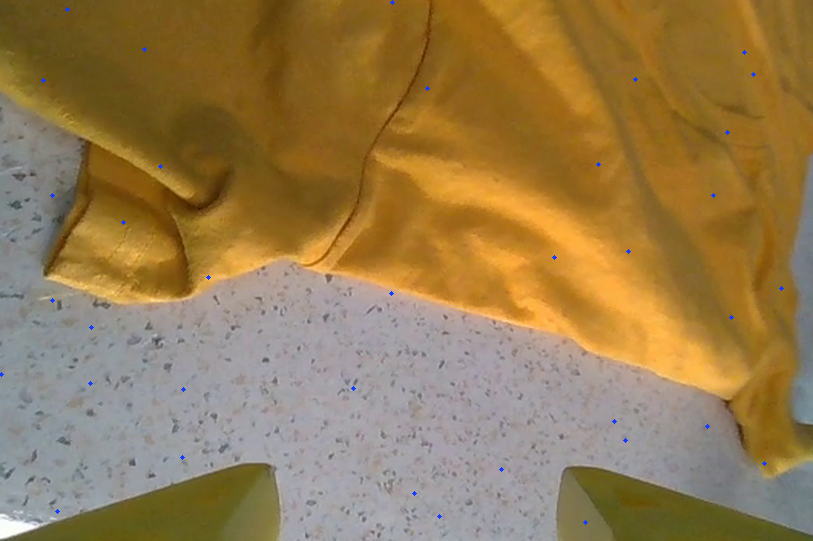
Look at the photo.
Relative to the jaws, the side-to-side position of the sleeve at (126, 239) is 0.089 m to the left.
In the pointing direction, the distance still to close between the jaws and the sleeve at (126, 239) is 0.096 m.
